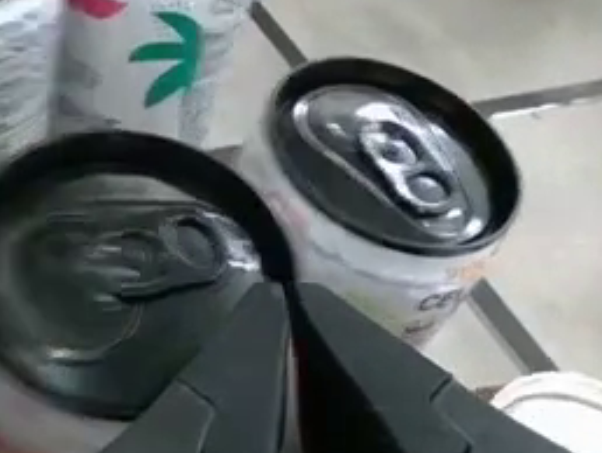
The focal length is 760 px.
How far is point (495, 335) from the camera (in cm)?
163.8
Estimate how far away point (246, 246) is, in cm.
13.4
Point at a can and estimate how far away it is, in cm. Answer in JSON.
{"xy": [376, 162], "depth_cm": 14.5}
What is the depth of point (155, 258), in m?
0.128
